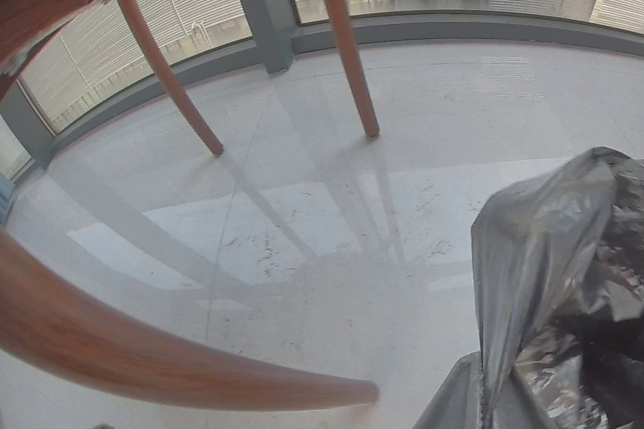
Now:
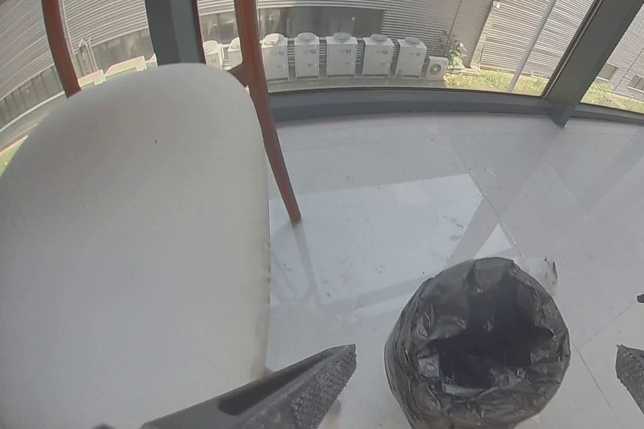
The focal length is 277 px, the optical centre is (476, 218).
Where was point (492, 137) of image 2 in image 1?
[626, 76]
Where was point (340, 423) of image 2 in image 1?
[372, 422]
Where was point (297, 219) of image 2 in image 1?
[374, 134]
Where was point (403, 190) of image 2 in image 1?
[517, 115]
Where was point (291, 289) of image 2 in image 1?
[348, 216]
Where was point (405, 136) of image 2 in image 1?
[520, 62]
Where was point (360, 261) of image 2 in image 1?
[449, 191]
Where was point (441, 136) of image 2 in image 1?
[564, 66]
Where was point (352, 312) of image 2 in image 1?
[427, 259]
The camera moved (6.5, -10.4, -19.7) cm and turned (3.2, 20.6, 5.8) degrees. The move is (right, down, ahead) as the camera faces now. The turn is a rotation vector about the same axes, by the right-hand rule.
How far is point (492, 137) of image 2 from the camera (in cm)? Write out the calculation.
Match in image 1: (626, 76)
Lens distortion: too large to triangulate
Estimated depth ≈ 105.3 cm
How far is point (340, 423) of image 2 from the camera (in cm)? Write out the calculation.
Match in image 1: (372, 422)
Lens distortion: too large to triangulate
Estimated depth ≈ 39.4 cm
